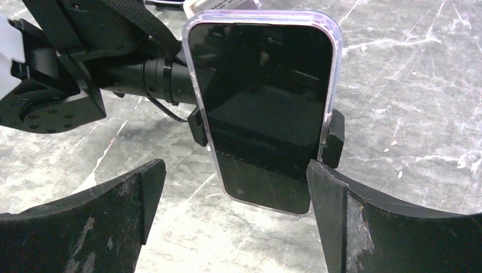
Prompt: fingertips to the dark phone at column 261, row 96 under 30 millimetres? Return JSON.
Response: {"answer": false}

